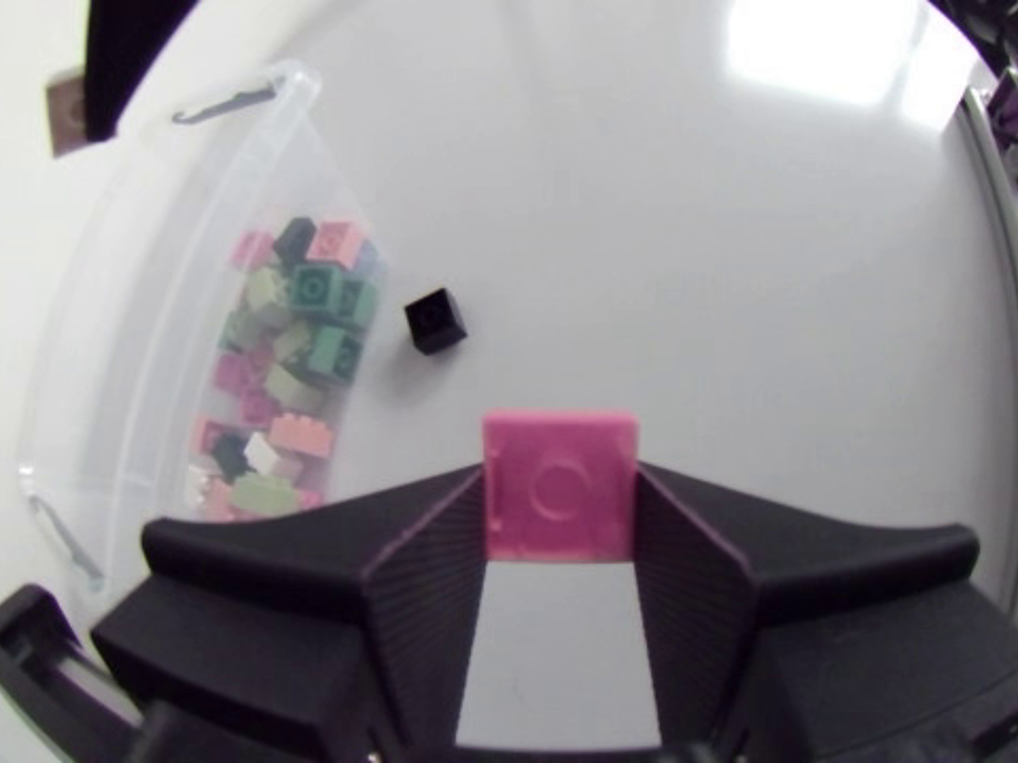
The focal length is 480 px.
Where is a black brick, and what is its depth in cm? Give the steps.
Location: (437, 318)
Opposite edges: (421, 297), (447, 348)
Size in pixels = sqrt((447 - 421)^2 + (348 - 297)^2) = 57 px
Actual size: about 3.8 cm
Depth = focal length * actual size / size in pixels = 480 * 3.8 / 57 = 32.0 cm
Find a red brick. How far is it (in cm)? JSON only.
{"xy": [560, 486], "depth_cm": 9.8}
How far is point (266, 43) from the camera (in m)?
0.531
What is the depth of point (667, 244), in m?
0.312
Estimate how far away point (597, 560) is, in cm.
9.6
